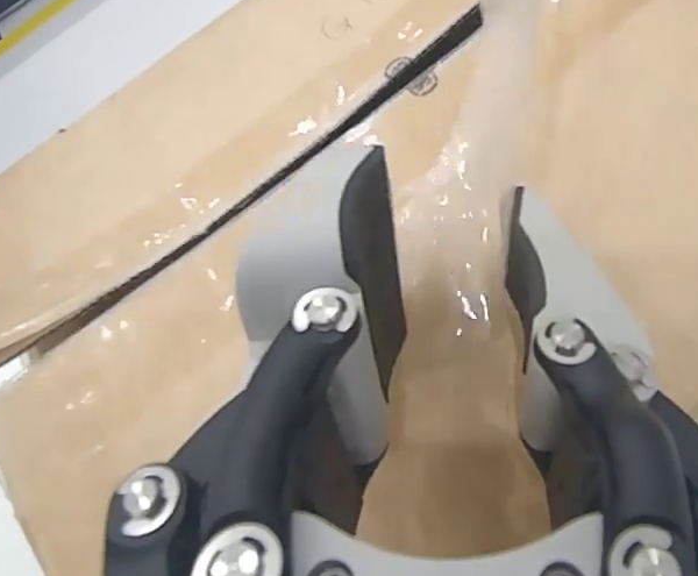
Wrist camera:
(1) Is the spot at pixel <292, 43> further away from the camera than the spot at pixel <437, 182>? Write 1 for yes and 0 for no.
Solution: 1
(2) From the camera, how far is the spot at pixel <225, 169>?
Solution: Approximately 0.185 meters.
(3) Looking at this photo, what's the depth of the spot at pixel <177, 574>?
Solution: Approximately 0.074 meters.
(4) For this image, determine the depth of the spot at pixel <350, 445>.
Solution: Approximately 0.097 meters.
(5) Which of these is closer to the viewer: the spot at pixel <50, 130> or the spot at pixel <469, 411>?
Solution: The spot at pixel <469, 411>.
